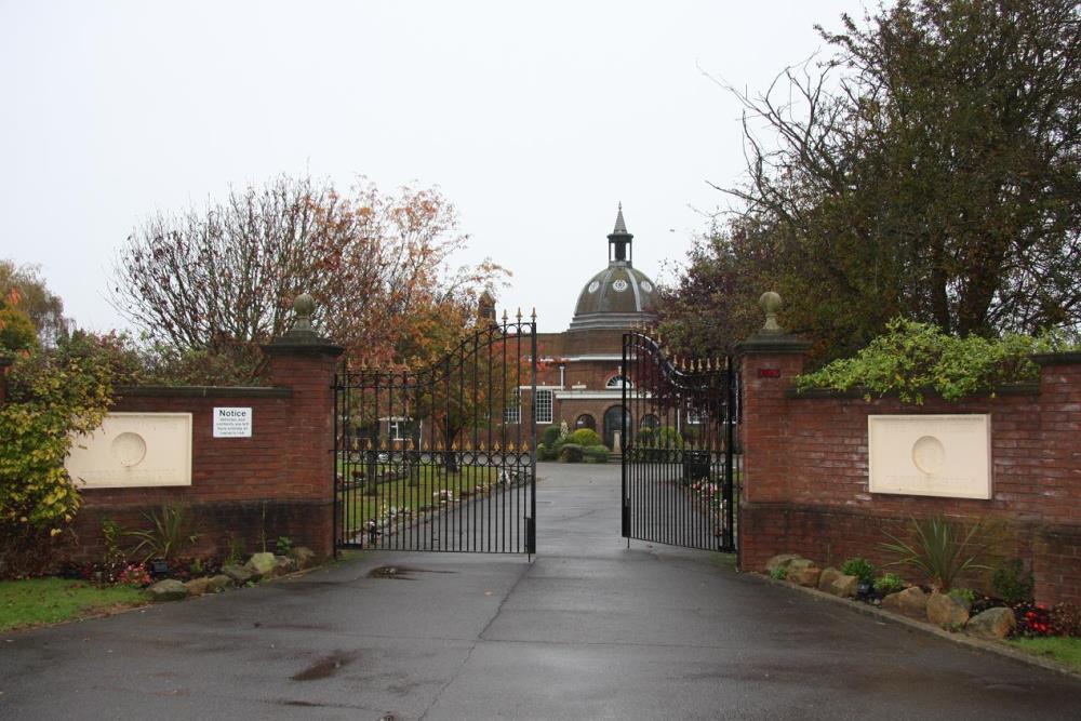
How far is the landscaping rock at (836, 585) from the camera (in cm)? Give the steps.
Edge pixels: (820, 578), (857, 589)
Physical span ≈ 37.3 cm
Span in pixels = √((857 - 820)² + (589 - 578)²) = 39 px
Focal length ≈ 980 px
Distance from the camera = focal length · physical span / span in pixels = 980 · 37.3 / 39 = 937.3 cm
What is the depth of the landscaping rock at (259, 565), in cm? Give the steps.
Edge pixels: (245, 564), (276, 564)
Physical span ≈ 33.4 cm
Span in pixels = 276 - 245 = 31 px
Distance from the camera = focal length · physical span / span in pixels = 980 · 33.4 / 31 = 1055.9 cm
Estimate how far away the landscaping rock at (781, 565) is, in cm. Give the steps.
Edge pixels: (765, 564), (801, 564)
Physical span ≈ 38.6 cm
Span in pixels = 801 - 765 = 36 px
Distance from the camera = focal length · physical span / span in pixels = 980 · 38.6 / 36 = 1050.8 cm
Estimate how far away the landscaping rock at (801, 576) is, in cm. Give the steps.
Edge pixels: (786, 575), (820, 575)
Physical span ≈ 34.4 cm
Span in pixels = 820 - 786 = 34 px
Distance from the camera = focal length · physical span / span in pixels = 980 · 34.4 / 34 = 991.5 cm
